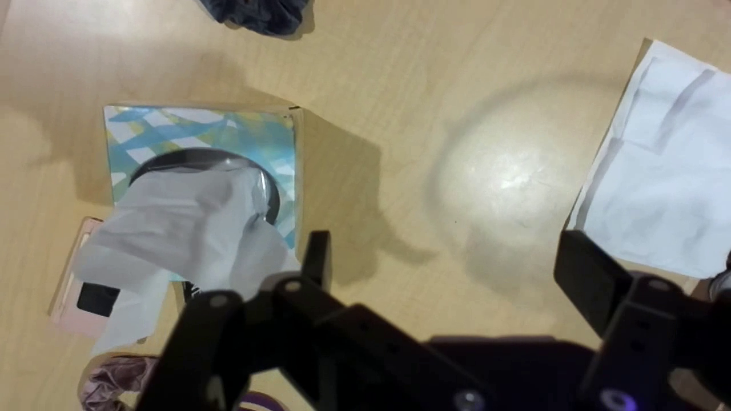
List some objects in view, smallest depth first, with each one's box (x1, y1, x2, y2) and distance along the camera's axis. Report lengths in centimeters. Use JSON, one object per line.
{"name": "white tissue", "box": [74, 168, 299, 353], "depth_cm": 18.7}
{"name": "pink compact case", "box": [50, 217, 109, 338], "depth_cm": 40.5}
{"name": "white tissue", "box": [568, 42, 731, 278], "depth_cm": 43.7}

